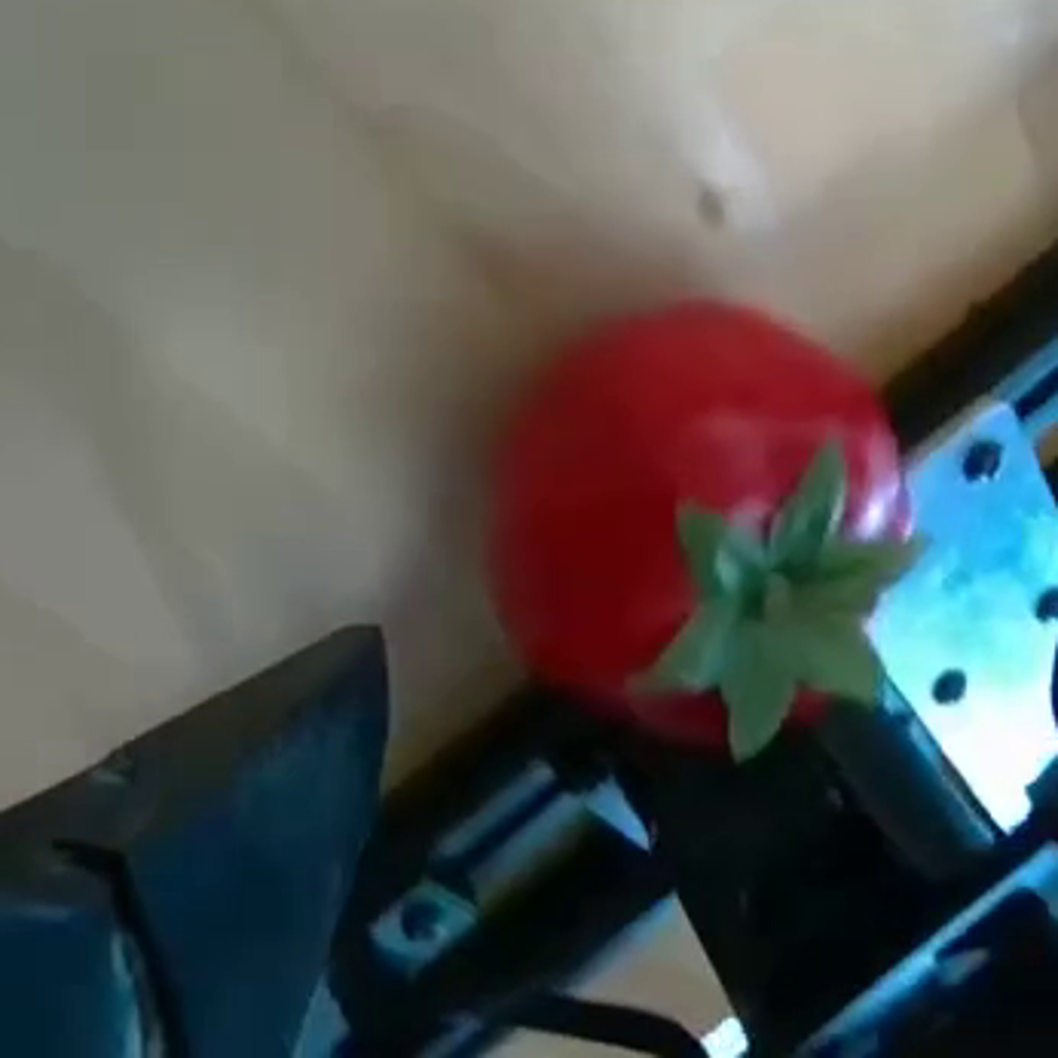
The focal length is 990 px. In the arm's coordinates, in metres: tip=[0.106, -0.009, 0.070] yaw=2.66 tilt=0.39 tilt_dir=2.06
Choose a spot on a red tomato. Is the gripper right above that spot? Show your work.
Red tomato: pixel (680, 414)
Where the gripper would land: (597, 478)
Error right in the picture: about 0.012 m
Error up in the picture: about 0.009 m
Picture right, in the arm's axes = (cos(yaw), sin(yaw)) = (cos(2.66), sin(2.66)) = (-0.886, 0.463)
Picture up, in the arm's axes = (-sin(yaw), cos(yaw)) = (-0.463, -0.886)
Move = error right * picture right + error up * picture up = 0.012 * (-0.886, 0.463) + 0.009 * (-0.463, -0.886) = (-0.015, -0.002) m
Goal = tip + move = (0.106, -0.009) + (-0.015, -0.002) = (0.091, -0.011) m
Length of the move = sqrt((-0.015)^2 + (-0.002)^2) = 0.015 m
Lined up (within 0.02 m)? 0.015 < 0.02, so yes
